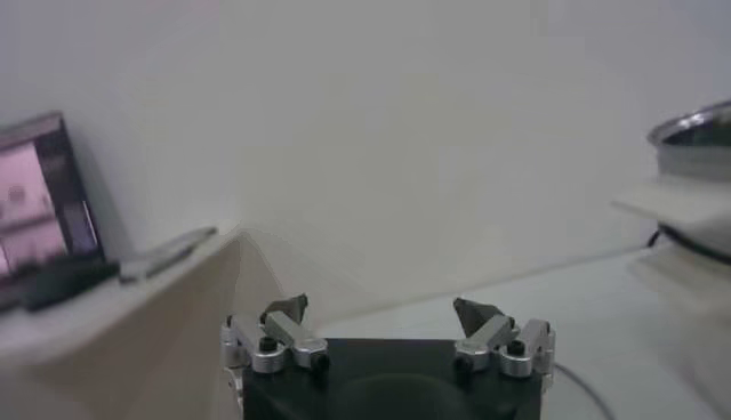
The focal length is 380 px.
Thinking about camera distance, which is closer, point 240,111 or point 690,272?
point 690,272

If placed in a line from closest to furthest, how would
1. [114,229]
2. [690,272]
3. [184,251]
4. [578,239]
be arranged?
[690,272], [184,251], [578,239], [114,229]

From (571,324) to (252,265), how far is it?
0.469m

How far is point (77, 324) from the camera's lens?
0.318 m

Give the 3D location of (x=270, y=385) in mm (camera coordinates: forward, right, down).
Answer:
(135, -35, 63)

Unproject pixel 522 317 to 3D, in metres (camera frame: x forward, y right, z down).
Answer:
(0.484, 0.201, 0.138)

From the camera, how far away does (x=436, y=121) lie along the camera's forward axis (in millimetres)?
543

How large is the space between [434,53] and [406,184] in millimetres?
189

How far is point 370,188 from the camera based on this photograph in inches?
22.65

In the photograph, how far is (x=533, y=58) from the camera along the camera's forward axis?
51.3 centimetres

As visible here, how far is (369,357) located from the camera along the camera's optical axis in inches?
6.06

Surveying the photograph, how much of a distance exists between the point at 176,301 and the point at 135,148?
10.31 inches

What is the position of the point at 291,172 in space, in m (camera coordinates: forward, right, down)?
(0.579, -0.116, -0.059)

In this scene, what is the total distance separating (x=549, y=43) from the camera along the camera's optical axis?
507 mm

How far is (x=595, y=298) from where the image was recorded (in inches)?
18.74

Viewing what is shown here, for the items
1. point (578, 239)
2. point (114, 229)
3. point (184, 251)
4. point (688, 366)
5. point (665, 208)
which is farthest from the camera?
point (114, 229)

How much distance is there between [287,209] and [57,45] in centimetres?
41.7

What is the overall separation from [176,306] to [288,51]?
0.460 meters

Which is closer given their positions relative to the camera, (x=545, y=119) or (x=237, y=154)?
(x=545, y=119)

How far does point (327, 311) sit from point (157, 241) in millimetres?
307

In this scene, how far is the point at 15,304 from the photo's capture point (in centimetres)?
44.6

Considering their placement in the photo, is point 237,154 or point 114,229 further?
point 114,229

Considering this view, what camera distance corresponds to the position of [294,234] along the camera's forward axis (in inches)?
23.74
